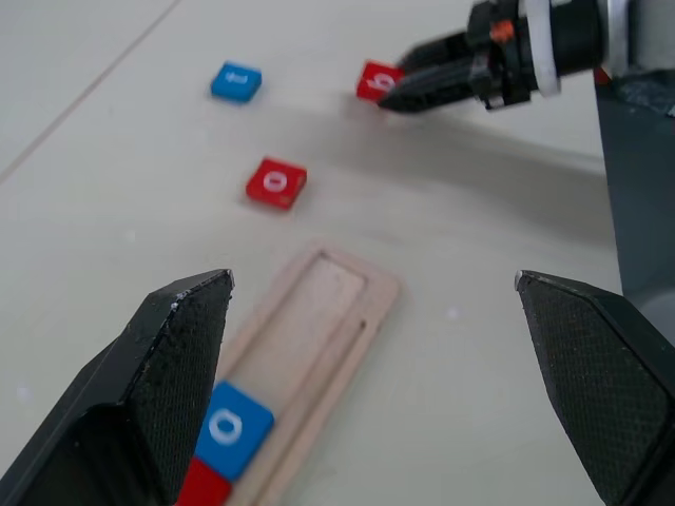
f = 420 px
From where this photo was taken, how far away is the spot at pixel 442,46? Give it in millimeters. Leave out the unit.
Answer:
268
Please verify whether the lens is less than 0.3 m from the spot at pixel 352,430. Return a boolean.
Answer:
true
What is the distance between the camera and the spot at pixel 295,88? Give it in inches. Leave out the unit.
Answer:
11.6
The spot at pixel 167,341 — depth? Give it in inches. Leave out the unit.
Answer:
2.7
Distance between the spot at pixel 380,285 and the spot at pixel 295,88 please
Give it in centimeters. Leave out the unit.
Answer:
16.4
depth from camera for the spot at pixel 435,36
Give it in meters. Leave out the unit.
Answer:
0.328
